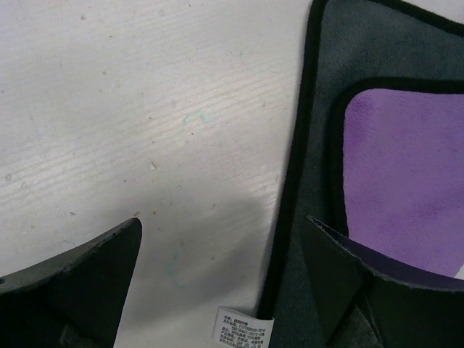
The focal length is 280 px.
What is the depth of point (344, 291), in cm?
9.3
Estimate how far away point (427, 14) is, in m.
0.21
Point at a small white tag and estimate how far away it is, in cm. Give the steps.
Position in the image: (239, 326)
Endpoints: (214, 323), (270, 337)
Size in pixels = √((270 − 214)² + (337 − 323)²) = 58 px
True size ≈ 3.8 cm
Distance from the camera = focal length × true size / size in pixels = 280 × 3.8 / 58 = 18.3 cm
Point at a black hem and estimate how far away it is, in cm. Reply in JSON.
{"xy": [285, 217], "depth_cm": 18.1}
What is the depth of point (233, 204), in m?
0.17
